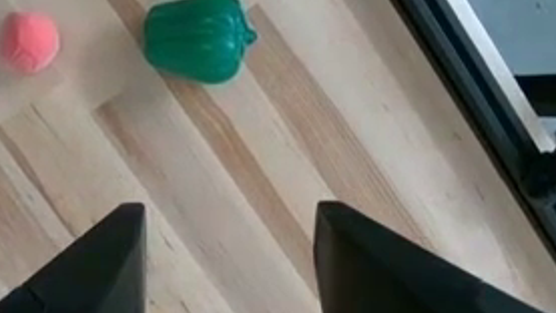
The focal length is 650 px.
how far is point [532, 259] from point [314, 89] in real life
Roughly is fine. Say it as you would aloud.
eighteen centimetres
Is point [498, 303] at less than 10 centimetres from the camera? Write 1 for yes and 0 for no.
1
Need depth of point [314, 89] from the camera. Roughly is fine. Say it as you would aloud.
thirty-nine centimetres
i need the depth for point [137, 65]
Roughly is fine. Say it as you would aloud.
thirty-five centimetres
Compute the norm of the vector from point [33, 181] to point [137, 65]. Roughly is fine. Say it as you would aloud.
eight centimetres
